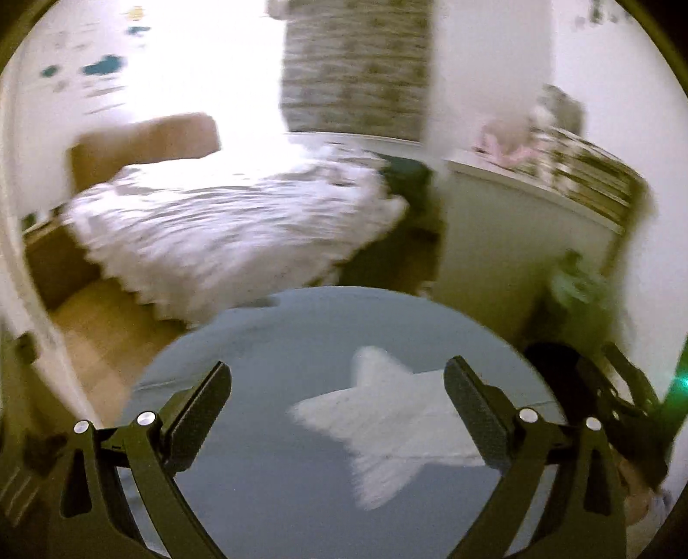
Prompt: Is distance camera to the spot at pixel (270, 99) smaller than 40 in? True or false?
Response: false

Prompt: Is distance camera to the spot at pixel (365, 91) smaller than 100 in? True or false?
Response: true

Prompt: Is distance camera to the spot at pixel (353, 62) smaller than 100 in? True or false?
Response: true

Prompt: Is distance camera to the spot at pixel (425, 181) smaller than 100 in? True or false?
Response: true

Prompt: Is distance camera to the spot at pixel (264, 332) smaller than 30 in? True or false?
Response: true

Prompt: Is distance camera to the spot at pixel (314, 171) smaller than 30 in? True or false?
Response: false

